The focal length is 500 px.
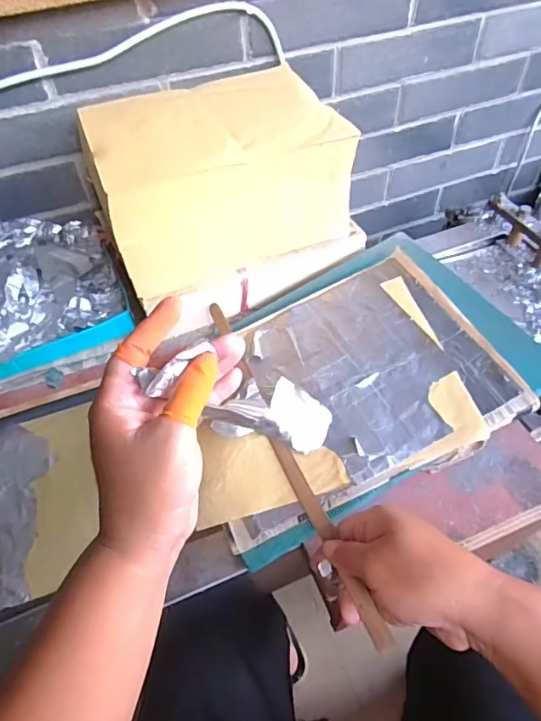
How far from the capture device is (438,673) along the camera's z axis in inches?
18.79

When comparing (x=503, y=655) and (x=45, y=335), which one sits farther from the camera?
(x=45, y=335)

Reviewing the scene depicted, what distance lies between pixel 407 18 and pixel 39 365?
630 millimetres

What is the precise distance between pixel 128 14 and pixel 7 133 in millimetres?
187

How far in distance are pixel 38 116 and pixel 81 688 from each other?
567 millimetres

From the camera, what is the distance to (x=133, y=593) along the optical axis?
264 millimetres

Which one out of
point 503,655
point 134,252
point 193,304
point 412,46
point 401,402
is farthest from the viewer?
point 412,46

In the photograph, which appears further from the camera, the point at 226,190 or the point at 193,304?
the point at 193,304

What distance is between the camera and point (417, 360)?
448 mm

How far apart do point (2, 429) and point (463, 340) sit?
47.2 cm

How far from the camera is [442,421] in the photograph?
1.337 feet

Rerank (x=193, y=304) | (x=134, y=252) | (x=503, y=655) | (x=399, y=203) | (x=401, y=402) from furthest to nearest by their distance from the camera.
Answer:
1. (x=399, y=203)
2. (x=193, y=304)
3. (x=134, y=252)
4. (x=401, y=402)
5. (x=503, y=655)

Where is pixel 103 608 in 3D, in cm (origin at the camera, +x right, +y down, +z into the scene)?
(-8.7, 12.9, 26.0)

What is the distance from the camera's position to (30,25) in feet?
1.647

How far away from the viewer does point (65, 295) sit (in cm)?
55.5

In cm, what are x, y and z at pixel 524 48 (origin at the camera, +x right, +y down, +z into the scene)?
(37.7, -46.4, 73.9)

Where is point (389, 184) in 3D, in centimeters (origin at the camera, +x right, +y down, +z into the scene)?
(19.8, -29.4, 83.3)

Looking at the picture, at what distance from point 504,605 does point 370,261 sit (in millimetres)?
361

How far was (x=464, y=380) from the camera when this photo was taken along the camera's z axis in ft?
1.396

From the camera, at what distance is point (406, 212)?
896 mm

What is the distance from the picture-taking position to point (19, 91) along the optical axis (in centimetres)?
54.1

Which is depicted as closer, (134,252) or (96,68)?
(134,252)

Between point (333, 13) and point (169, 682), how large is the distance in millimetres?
740
